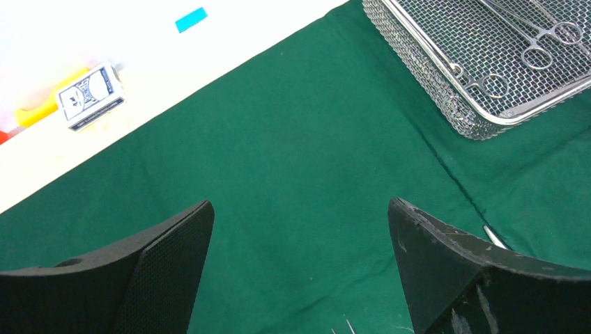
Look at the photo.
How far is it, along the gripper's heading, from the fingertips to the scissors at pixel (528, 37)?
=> 25.0 centimeters
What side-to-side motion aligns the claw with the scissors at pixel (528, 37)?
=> right by 25.9 centimeters
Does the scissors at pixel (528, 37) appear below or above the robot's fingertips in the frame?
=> above
